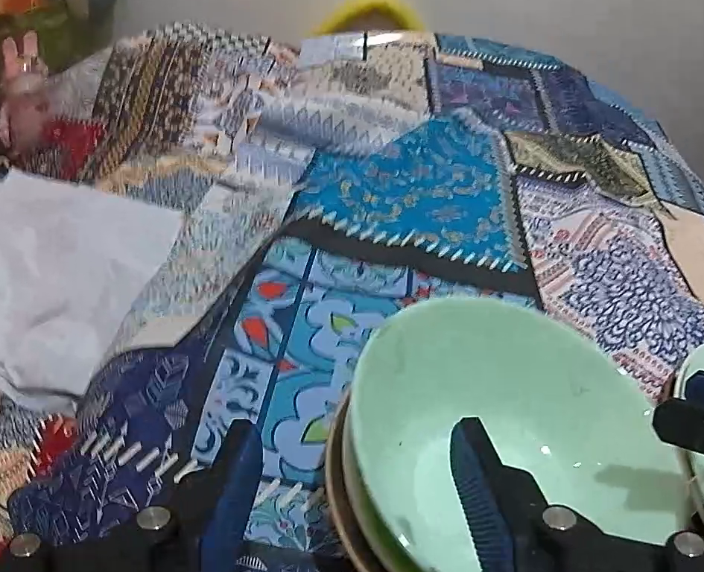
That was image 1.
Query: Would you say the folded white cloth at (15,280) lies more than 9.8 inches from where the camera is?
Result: Yes.
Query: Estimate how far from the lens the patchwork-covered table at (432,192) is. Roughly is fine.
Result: About 16 inches.
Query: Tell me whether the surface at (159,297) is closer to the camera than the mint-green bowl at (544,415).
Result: No.
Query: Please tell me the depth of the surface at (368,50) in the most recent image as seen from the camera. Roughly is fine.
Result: About 29 inches.
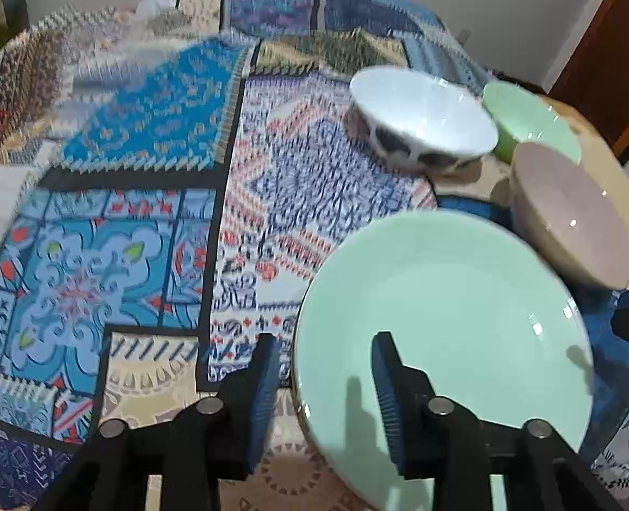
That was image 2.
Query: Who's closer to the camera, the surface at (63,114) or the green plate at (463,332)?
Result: The green plate at (463,332).
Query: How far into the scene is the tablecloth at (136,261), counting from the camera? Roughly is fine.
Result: About 8 inches.
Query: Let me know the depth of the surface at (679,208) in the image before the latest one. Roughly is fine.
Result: About 20 inches.
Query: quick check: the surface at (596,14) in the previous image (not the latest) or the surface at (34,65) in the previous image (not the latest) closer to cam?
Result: The surface at (34,65) in the previous image (not the latest).
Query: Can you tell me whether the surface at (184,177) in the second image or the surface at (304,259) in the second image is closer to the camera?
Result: The surface at (304,259) in the second image.
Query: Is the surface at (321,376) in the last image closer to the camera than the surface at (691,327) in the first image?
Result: Yes.
